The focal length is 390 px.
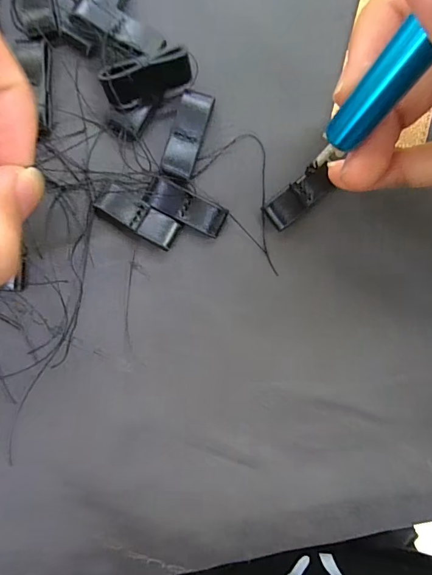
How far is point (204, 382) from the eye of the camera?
0.14 meters

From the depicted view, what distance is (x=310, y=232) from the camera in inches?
5.32

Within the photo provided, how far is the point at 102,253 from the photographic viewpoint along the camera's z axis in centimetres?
13.4

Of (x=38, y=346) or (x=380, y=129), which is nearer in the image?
(x=380, y=129)

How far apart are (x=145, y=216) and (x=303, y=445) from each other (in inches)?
3.94

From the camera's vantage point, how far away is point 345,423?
141mm

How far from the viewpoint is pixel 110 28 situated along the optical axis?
0.12 m

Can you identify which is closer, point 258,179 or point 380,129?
point 380,129

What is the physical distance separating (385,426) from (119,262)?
11.2 centimetres

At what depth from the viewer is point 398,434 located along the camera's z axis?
0.458ft

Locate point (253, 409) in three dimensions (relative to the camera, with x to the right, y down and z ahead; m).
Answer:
(0.014, 0.045, 0.143)

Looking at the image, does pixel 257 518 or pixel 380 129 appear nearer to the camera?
pixel 380 129

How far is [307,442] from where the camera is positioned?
0.465 ft

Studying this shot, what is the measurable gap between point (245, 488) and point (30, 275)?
0.357 feet

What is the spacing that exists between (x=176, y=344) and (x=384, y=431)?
82mm

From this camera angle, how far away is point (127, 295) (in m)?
0.14

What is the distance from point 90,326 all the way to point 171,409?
0.137 ft

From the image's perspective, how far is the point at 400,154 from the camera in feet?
0.38

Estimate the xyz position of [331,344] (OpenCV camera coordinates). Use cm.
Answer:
(4.2, 2.1, 14.1)

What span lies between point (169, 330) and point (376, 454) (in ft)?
0.29

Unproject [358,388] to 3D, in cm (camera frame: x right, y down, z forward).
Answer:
(5.2, 3.7, 14.1)
